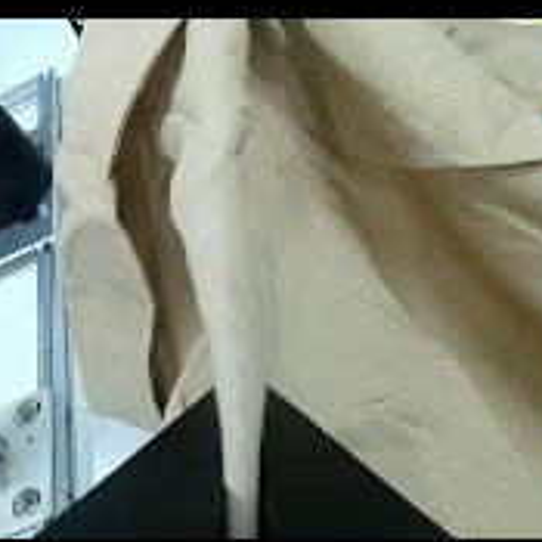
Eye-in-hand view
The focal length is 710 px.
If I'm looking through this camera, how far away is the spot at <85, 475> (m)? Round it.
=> Roughly 0.47 m from the viewpoint.
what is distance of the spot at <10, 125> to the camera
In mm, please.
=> Maybe 655 mm.
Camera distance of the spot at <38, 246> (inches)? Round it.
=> I'd estimate 25 in.
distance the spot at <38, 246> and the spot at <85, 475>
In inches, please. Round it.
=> I'd say 10 in.
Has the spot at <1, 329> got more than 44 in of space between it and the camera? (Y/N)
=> N
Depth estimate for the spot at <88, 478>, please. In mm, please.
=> It's 470 mm away.
